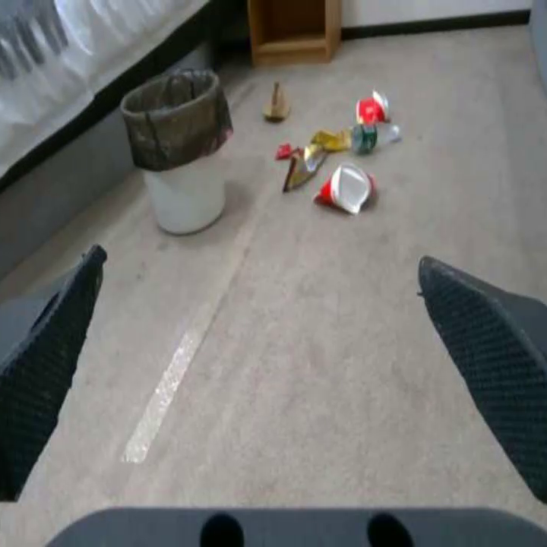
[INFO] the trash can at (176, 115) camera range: 0.82 m
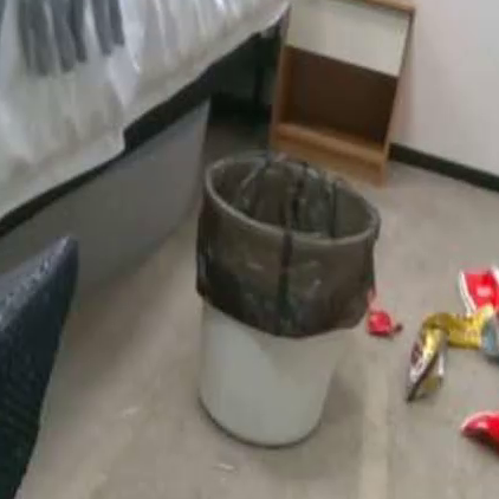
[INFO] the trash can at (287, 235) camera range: 0.70 m
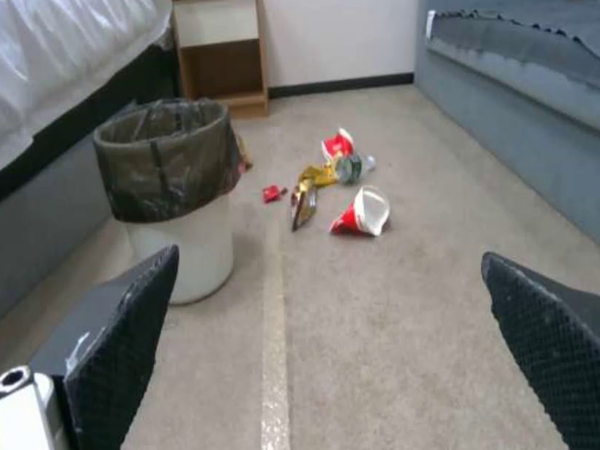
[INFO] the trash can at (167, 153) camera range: 0.59 m
